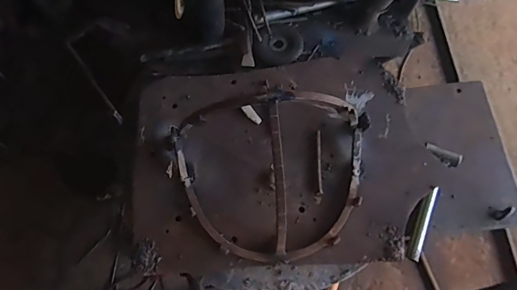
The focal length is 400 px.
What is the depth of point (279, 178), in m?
0.43
